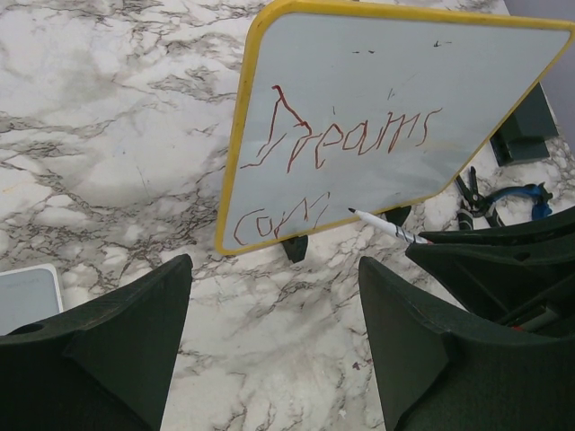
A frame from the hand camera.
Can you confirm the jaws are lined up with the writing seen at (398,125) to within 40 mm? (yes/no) No
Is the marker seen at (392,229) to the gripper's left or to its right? right
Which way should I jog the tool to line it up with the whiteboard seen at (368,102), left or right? right
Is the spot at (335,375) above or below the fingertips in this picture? Below
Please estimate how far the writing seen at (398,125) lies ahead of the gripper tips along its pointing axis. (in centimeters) 14.2
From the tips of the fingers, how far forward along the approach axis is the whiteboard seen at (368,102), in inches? 4.7
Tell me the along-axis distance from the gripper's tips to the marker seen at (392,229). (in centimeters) 9.4
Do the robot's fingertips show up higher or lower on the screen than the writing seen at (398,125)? Lower
